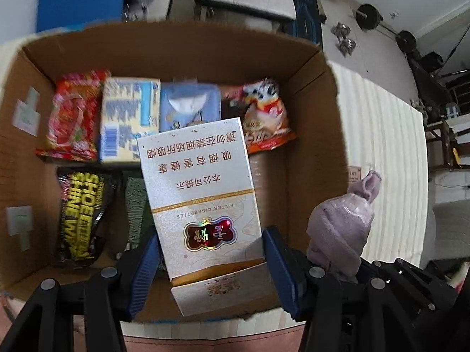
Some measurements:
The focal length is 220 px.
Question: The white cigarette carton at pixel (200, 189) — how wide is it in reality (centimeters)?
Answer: 5.1

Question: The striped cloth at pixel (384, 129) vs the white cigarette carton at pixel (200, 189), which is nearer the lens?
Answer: white cigarette carton

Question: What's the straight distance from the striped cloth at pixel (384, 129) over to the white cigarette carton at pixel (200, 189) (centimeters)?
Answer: 44.8

